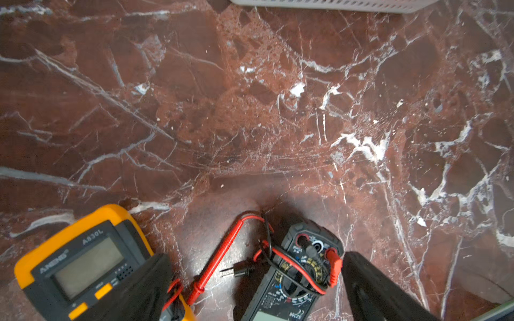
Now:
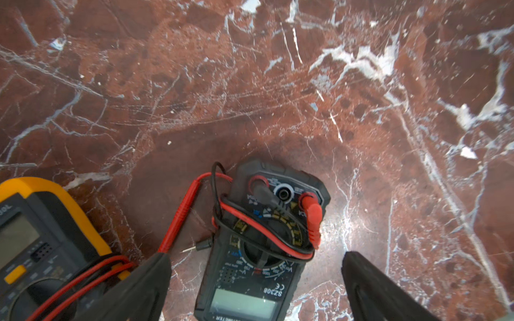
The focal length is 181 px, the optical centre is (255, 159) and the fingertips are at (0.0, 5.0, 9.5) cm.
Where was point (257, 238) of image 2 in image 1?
[294, 276]
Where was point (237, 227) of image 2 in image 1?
[282, 267]
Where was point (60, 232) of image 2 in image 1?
[141, 258]
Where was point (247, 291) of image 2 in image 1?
[278, 314]
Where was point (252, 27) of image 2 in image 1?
[296, 107]
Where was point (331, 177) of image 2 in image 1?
[335, 228]
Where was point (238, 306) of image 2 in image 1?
out of view
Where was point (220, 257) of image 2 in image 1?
[266, 288]
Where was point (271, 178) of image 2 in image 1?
[311, 236]
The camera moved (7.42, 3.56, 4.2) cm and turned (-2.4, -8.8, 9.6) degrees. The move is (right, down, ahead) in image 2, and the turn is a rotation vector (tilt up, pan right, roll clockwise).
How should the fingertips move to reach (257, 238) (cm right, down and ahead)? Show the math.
In image 1: (294, 276)
Lens distortion: small
Without the rotation = (294, 276) rotated by (2.4, 8.8, -9.6) degrees = (342, 261)
Shift in x = 342 - 257 = 85 px
Pixels from centre = 342 - 255 = 87 px
Depth = (focal length * move right - pixels from centre * move ahead) / shift = (181 * 7.42 - 87 * 4.2) / 85 = (1343.02 - 365.4) / 85 = 977.62 / 85 = 11.5 cm
Right of the camera ≈ 0.1 cm
Down from the camera ≈ 4.7 cm
Offset = (right, down, depth) - fingertips = (0.1, 4.7, 11.5) - (0.0, 5.0, 9.5) = (0.1, -0.3, 2.0) cm
Between the fingers? no
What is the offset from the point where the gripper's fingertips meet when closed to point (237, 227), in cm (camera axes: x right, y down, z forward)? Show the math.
In image 1: (282, 267)
Lens distortion: small
Without the rotation = (282, 267) rotated by (2.4, 8.8, -9.6) degrees = (328, 253)
Shift in x = 328 - 237 = 91 px
Pixels from centre = 328 - 255 = 73 px
Depth = (focal length * move right - pixels from centre * move ahead) / shift = (181 * 7.42 - 73 * 4.2) / 91 = (1343.02 - 306.6) / 91 = 1036.42 / 91 = 11.4 cm
Right of the camera ≈ -1.1 cm
Down from the camera ≈ 4.0 cm
Offset = (right, down, depth) - fingertips = (-1.1, 4.0, 11.4) - (0.0, 5.0, 9.5) = (-1.1, -1.0, 1.9) cm
Between the fingers? no
